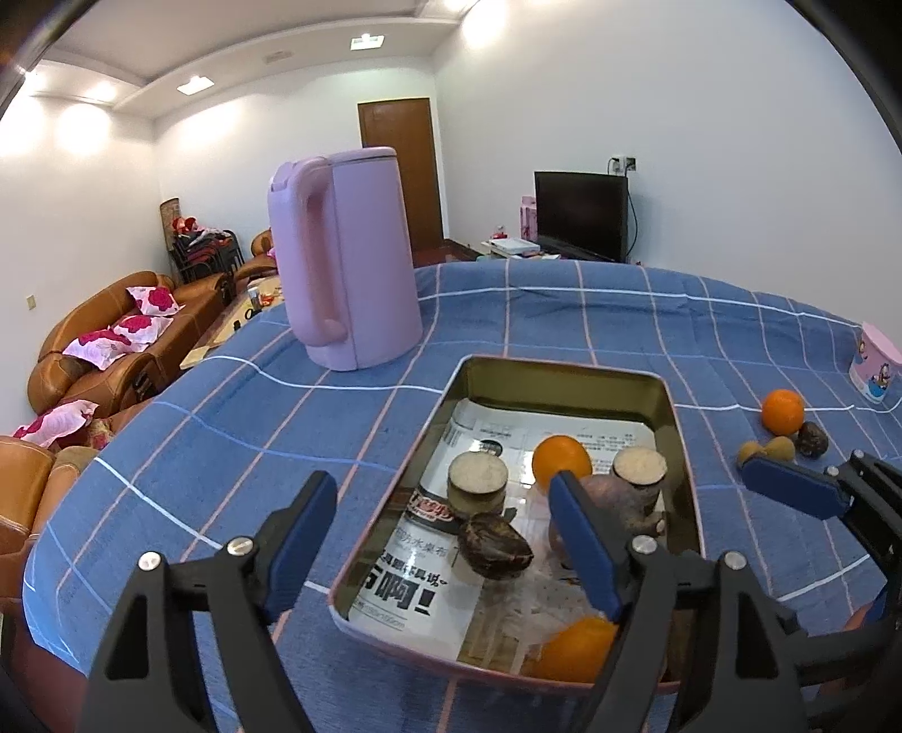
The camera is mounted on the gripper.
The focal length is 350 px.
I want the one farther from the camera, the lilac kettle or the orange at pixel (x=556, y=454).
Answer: the lilac kettle
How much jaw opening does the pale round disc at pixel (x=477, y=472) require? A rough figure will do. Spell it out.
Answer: three centimetres
